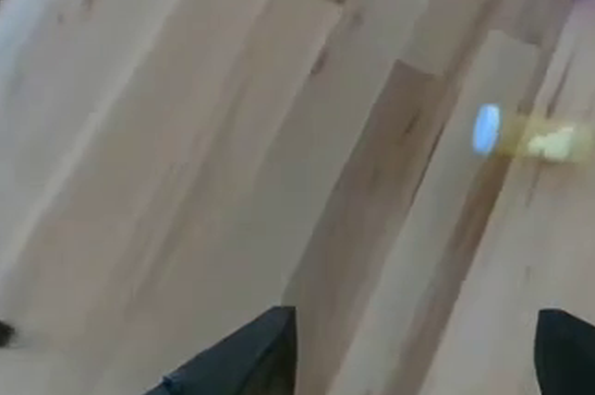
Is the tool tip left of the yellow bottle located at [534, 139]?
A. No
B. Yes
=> B
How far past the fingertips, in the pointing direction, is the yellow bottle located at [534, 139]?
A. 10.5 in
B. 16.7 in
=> A
